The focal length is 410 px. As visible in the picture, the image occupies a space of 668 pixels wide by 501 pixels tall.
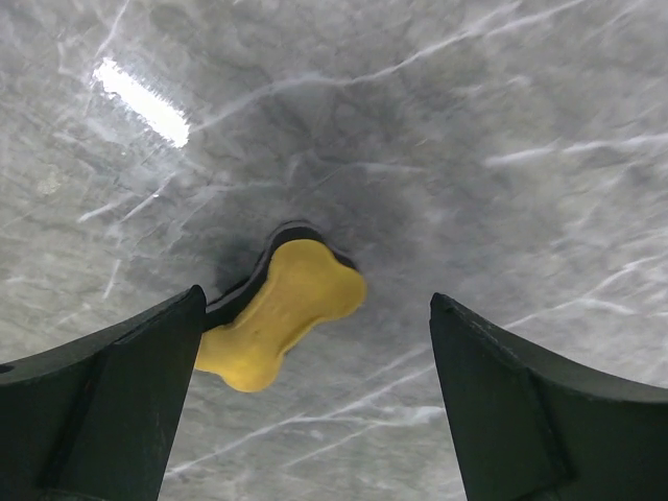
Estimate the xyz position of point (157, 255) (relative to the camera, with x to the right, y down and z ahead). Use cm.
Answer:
(-6.8, 0.1, 15.8)

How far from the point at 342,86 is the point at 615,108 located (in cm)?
9.7

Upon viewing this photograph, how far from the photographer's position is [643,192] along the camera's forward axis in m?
0.159

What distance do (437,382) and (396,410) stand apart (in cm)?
2.6

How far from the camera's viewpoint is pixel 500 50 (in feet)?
0.432

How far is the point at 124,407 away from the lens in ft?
0.303

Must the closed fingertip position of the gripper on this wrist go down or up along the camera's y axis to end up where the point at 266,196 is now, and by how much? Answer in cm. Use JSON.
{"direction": "up", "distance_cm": 3.8}

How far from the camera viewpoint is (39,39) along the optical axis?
0.122 metres

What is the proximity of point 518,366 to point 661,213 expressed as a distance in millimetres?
133

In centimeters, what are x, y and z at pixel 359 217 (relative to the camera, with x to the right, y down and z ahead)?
(1.0, -1.4, 15.6)

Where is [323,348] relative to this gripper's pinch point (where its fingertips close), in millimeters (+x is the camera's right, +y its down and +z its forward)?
(2, 25, 35)

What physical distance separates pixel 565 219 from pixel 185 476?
0.227 metres

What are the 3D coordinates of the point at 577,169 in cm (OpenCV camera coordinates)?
(9.2, -3.2, 15.3)

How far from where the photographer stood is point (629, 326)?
19.1 cm

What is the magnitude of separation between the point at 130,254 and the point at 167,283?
0.018m

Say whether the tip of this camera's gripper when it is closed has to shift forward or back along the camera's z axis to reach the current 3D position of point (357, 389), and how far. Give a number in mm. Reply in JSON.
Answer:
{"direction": "forward", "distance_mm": 49}

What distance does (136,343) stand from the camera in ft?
0.317

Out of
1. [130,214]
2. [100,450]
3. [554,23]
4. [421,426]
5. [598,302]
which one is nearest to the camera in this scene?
[100,450]

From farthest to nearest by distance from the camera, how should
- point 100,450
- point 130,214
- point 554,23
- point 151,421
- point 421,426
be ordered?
point 421,426 → point 130,214 → point 554,23 → point 151,421 → point 100,450

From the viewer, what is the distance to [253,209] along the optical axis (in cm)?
15.1

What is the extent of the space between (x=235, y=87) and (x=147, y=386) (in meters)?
0.094

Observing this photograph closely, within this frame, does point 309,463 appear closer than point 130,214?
No

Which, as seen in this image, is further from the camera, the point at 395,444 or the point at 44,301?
the point at 395,444

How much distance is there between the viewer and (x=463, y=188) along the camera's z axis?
0.502 feet

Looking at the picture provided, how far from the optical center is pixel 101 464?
84mm

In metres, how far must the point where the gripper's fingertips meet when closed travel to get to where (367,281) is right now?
0.029
